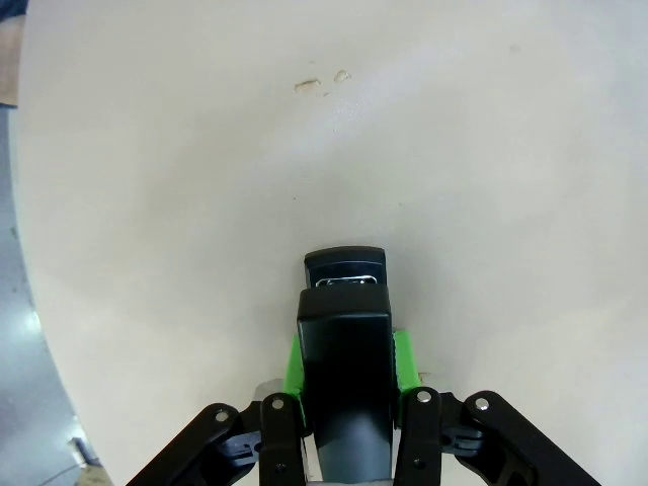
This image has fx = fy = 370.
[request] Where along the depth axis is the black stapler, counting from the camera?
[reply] about 11.1 cm
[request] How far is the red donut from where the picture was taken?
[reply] can't see any red donut
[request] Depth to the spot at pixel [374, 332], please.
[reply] about 10.7 cm
